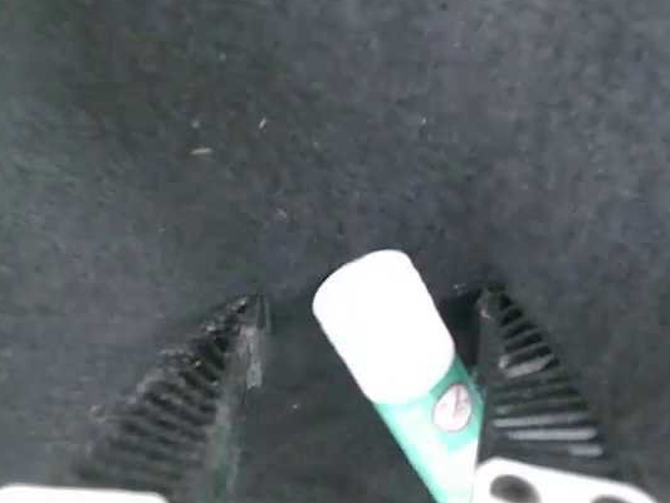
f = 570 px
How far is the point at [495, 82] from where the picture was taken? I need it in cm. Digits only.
11.1
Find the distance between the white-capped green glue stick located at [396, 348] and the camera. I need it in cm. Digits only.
12.3
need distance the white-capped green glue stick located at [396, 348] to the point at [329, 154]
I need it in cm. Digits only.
4.4
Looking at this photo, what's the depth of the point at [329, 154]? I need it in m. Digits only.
0.116
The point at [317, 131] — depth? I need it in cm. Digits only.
11.4
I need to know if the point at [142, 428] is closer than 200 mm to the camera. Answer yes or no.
Yes
